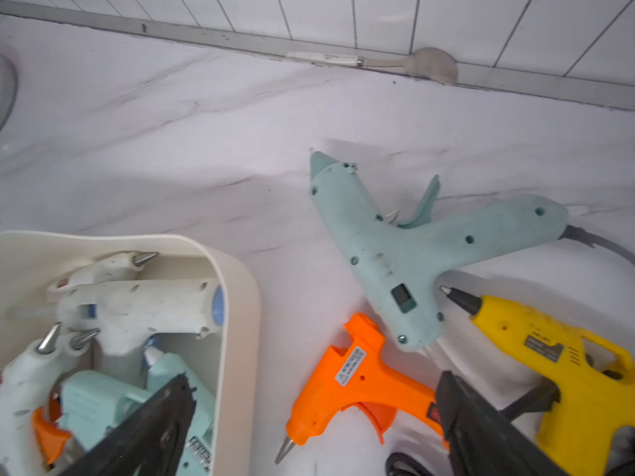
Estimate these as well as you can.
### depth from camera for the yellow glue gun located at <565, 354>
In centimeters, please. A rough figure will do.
17 cm.

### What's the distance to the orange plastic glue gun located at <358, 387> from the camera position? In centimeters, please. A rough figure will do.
20 cm.

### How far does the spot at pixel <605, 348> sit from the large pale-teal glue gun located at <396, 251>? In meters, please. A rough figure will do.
0.16 m.

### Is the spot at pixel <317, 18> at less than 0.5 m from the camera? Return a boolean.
True

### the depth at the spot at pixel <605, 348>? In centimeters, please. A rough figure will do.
19 cm.

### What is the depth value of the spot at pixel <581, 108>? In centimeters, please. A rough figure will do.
22 cm.

